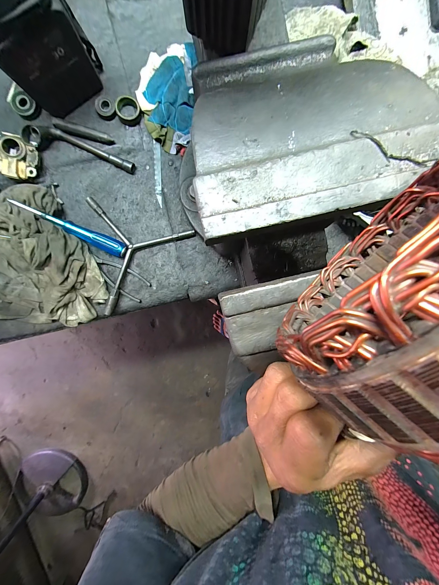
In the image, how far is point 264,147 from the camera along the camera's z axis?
158 mm

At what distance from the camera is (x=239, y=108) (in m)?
0.168

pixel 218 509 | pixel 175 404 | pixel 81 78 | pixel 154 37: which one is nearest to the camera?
pixel 218 509

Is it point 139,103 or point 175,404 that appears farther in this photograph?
point 175,404

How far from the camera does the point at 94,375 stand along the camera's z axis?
51.46 inches

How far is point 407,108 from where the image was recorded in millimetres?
159

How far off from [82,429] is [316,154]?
5.893 ft

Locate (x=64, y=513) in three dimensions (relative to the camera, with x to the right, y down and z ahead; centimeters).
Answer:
(-95.9, 136.9, 134.4)

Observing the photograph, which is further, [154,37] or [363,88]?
[154,37]

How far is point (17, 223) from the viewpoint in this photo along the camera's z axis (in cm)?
35.9

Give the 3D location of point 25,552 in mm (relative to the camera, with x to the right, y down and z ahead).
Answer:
(-1142, 1533, 1280)

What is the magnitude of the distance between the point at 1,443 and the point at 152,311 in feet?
4.066

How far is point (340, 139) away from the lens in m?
0.156

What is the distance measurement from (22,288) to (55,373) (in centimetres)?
120.7

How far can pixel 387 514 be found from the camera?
17.0cm

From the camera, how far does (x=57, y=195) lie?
0.400m

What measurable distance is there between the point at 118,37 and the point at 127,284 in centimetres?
43.6

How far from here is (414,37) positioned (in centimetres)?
36.8

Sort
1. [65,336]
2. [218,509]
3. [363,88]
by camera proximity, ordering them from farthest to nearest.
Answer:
[65,336] → [218,509] → [363,88]

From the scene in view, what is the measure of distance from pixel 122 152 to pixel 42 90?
0.123 meters

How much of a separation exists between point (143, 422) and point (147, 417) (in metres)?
0.041

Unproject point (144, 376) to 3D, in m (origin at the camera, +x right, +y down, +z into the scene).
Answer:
(-0.463, 0.519, 1.340)

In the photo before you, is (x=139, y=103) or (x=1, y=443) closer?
(x=139, y=103)
